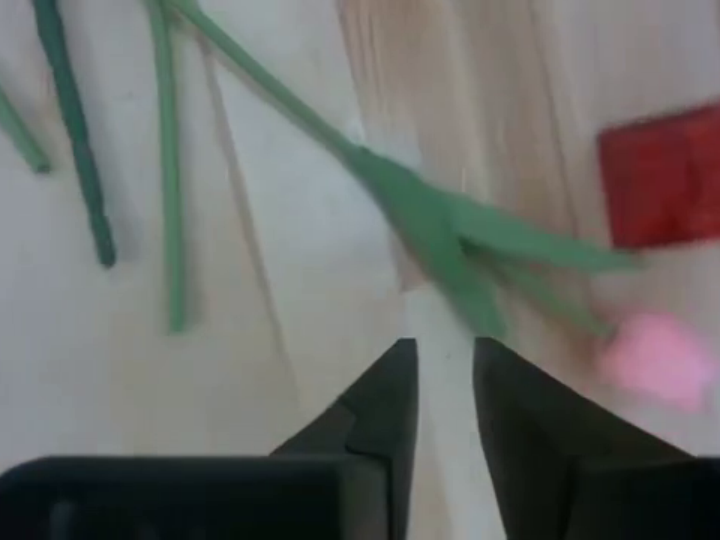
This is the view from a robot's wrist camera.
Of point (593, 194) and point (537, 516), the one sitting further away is point (593, 194).
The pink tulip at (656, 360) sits 18 centimeters from the camera.
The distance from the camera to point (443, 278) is 17 centimeters.
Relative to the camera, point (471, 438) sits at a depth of 18 centimeters.
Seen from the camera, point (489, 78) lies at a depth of 18 centimeters.
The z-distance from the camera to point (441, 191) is 17 centimeters.
